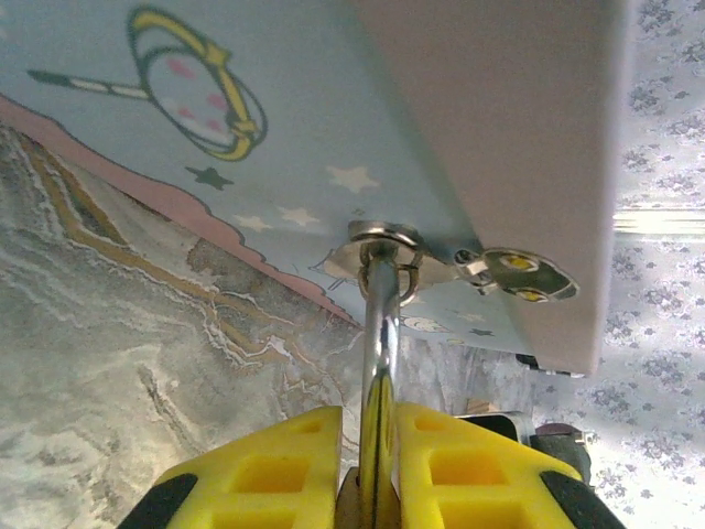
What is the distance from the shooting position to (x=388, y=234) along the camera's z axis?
0.216ft

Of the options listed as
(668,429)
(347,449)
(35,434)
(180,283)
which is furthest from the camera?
(668,429)

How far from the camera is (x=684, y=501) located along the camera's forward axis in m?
0.53

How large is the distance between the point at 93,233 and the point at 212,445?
58mm

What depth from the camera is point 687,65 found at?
0.46 meters

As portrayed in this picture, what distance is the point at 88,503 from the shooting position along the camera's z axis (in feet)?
0.25

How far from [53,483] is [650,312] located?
77.0 centimetres

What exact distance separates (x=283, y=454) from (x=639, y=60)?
1.898 ft

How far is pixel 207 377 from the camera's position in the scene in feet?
0.33

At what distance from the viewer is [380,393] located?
0.213 feet

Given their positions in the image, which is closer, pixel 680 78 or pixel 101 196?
pixel 101 196

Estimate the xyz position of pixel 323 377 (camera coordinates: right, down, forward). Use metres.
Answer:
(-0.009, 0.038, 0.146)

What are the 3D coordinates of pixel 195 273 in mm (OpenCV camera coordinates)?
(-34, 2, 95)

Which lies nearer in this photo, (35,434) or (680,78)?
(35,434)

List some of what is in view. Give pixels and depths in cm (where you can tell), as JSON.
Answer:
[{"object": "shackle", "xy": [378, 330]}, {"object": "pale blue tin", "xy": [275, 143]}, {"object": "marbled table", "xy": [99, 342], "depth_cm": 7.7}]

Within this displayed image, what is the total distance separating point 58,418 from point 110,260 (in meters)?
0.03

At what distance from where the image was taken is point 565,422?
62.3cm

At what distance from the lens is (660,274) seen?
67.2cm
